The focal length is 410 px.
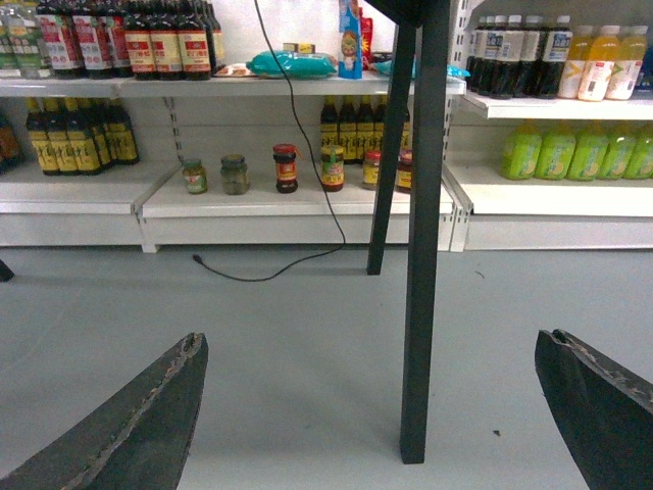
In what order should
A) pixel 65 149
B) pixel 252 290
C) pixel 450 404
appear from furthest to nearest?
pixel 65 149 → pixel 252 290 → pixel 450 404

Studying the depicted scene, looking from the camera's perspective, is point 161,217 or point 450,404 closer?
point 450,404

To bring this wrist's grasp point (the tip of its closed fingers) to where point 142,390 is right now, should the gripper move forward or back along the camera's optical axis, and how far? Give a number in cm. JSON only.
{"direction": "back", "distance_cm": 2.6}

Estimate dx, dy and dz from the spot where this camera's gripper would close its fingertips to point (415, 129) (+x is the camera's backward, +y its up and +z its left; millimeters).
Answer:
(-432, 184, -98)

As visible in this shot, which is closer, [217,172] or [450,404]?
[450,404]

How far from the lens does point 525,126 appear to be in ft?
4.140

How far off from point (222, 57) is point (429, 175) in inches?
37.53

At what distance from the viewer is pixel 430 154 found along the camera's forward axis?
0.536 meters

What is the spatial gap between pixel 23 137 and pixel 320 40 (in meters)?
1.100

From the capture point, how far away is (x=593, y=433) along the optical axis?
0.082 meters

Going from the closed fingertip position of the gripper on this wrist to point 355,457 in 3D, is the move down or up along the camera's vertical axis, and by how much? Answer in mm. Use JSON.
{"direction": "down", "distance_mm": 325}

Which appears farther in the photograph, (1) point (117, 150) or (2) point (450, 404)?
(1) point (117, 150)

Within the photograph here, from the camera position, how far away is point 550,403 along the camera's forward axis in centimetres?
9.6

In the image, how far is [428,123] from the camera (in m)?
0.513

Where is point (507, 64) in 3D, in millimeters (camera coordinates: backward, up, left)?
(-1114, 516, -477)

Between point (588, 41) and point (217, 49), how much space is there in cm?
102.9

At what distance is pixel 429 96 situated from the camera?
49.7 centimetres

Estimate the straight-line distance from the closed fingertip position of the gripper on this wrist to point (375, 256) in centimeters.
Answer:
101.4

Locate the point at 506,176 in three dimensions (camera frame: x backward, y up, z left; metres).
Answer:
(-1.340, 0.251, -0.569)

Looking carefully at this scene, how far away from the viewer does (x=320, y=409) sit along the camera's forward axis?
2.515 feet

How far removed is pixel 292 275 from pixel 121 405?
1.089 meters

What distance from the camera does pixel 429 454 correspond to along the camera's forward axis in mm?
686

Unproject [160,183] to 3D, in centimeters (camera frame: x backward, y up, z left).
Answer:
(-132.3, 22.4, 56.6)

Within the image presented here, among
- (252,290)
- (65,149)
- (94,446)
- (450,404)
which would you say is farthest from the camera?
(65,149)

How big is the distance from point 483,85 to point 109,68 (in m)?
1.081

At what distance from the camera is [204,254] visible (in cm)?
124.8
